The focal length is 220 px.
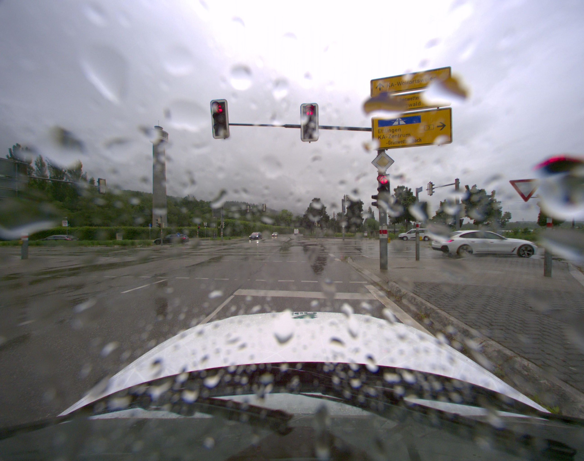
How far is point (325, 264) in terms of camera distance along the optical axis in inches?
370

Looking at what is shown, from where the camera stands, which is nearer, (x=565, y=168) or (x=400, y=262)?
(x=565, y=168)

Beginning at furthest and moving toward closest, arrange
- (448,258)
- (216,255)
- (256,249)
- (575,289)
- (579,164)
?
(256,249)
(216,255)
(448,258)
(579,164)
(575,289)

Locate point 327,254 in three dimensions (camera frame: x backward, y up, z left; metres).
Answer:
(-12.99, -1.51, -1.89)

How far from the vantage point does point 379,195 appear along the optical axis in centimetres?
793

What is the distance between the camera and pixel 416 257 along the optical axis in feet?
34.2

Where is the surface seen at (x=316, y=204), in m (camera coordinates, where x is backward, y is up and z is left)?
(-53.53, 5.99, -4.93)

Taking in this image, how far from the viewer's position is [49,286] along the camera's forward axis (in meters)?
6.42

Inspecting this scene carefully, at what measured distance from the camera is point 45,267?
34.9 feet

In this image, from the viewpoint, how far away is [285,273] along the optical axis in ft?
24.7

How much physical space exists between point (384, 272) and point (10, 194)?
21606mm

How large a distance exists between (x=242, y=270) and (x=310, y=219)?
152ft

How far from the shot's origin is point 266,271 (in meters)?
7.93

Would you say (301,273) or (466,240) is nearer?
(301,273)

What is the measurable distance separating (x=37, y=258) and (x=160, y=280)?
1480 centimetres

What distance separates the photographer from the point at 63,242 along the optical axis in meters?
27.8

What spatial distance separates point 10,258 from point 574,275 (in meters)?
28.5

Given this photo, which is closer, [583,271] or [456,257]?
[583,271]

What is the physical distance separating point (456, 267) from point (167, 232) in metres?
50.8

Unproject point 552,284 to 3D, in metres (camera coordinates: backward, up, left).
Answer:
(-5.82, -1.46, -6.84)

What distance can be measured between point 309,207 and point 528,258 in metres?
56.5

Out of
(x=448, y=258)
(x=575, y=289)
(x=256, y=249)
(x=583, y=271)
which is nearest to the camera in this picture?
(x=575, y=289)

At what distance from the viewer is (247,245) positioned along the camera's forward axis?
74.3 feet
